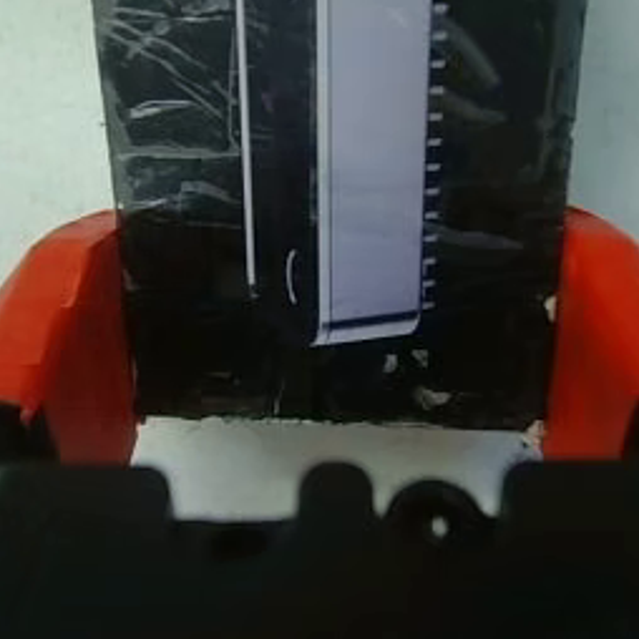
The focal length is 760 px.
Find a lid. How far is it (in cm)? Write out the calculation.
Pixel: (330, 16)
Opposite edges: (99, 47), (577, 47)
Span in pixels = 577 - 99 = 478 px
Actual span ≈ 6.3 cm
Depth = focal length * actual span / span in pixels = 760 * 6.3 / 478 = 10.0 cm
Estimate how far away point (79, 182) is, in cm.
16.3
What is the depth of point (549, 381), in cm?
11.2
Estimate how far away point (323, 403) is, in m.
0.113
